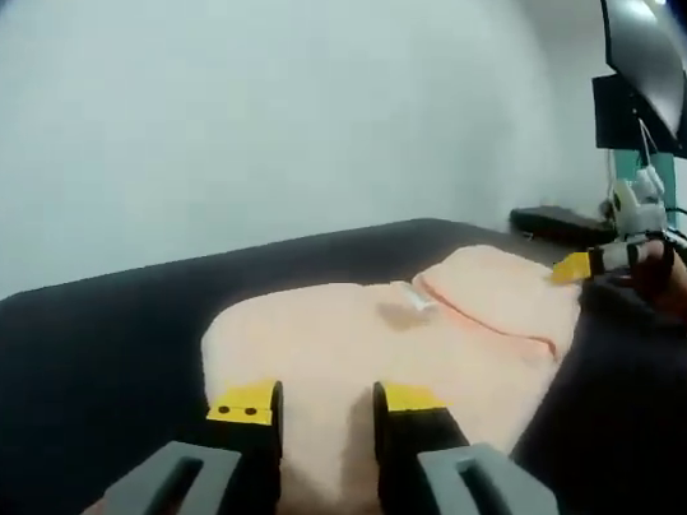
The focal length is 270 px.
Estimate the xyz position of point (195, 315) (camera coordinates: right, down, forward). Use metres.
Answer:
(-0.141, 0.055, 0.227)

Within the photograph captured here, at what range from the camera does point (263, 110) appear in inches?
16.34

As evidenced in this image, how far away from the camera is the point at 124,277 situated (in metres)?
0.31

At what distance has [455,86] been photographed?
622 millimetres

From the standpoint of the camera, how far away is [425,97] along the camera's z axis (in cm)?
59.4

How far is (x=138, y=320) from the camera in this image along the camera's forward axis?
20.4 centimetres

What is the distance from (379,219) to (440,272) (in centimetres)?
41.4

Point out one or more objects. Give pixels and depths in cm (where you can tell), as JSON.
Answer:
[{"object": "dark monitor", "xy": [640, 72]}, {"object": "small white label", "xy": [413, 298]}, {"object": "peach towel", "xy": [354, 339], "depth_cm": 15.6}, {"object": "black table", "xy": [74, 352]}]

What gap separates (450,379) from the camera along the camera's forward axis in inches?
5.18

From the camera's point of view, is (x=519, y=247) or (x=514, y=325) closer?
(x=514, y=325)

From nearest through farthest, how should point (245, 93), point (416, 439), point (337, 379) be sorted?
point (416, 439), point (337, 379), point (245, 93)

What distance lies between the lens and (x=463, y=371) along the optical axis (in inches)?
5.36

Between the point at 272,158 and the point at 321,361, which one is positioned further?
the point at 272,158

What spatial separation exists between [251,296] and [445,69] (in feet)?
2.48

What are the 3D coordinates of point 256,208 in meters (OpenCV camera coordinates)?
(-0.156, -0.089, 0.465)

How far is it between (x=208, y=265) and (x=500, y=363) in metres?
0.38

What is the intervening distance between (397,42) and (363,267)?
0.57m

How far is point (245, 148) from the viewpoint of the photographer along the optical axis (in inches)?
16.55
